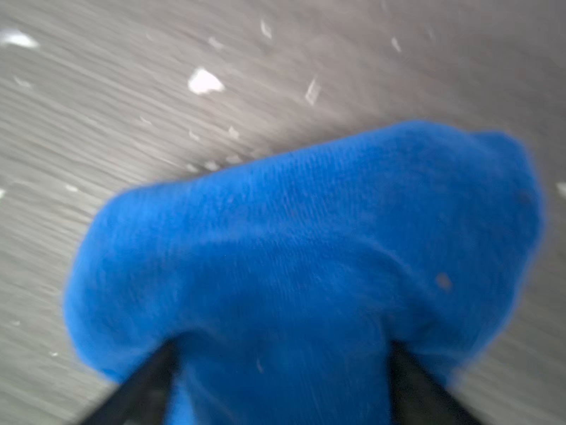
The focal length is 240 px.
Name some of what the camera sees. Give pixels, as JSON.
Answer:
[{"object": "blue cloth", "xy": [309, 239]}]

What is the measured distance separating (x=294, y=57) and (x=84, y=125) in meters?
0.083

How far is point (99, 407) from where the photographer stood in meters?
0.058

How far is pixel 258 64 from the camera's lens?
83 mm

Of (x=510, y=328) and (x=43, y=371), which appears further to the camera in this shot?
(x=43, y=371)

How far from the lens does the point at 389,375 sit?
8.1 centimetres

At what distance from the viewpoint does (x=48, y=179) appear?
0.100m

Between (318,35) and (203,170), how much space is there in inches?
2.33

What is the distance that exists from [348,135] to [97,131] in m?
0.095

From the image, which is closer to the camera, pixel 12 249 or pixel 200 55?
pixel 200 55

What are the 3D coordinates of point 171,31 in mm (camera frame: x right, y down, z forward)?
(-39, -59, 85)

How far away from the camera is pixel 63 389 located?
0.116 meters

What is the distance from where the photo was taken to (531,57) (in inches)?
2.85

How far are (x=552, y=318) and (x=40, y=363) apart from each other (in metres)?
0.218

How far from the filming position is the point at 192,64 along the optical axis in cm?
8.6

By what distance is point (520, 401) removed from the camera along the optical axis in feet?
0.294

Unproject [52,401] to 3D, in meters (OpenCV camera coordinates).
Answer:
(-0.112, 0.086, 0.118)

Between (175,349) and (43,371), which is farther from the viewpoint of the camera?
(43,371)
